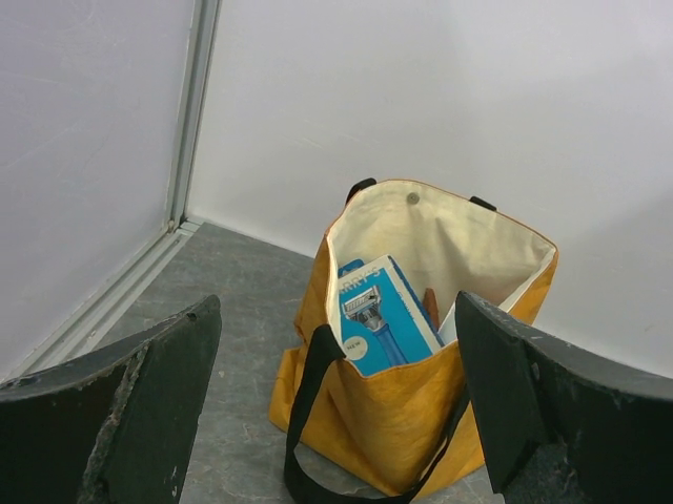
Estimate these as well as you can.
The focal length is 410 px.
Work out how far left or right the tote bag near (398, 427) is from the claw. Give it in inches. Digits only. Positive means left.

-1.8

How far does the hand need to go straight ahead to be even with the blue-and-white box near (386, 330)? Give it in inches. Digits only.

5.7

How far laterally do the gripper fingers have to travel to be aligned with the blue-and-white box? Give it in inches. Digits only. Use signs: + is left.

-2.0

